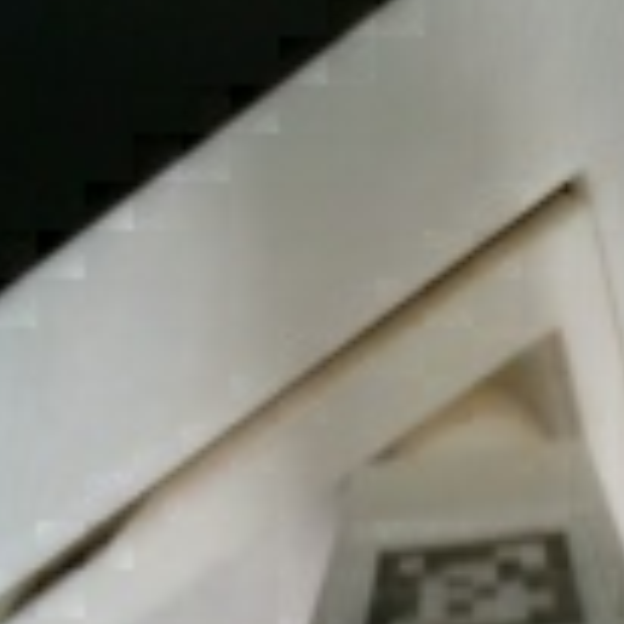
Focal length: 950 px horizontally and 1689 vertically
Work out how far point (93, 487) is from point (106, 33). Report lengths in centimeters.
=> 4.3
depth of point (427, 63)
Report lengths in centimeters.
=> 11.6
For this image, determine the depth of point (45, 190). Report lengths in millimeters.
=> 154
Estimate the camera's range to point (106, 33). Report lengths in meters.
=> 0.151
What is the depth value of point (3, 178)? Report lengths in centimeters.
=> 15.5
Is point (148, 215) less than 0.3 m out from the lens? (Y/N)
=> Y
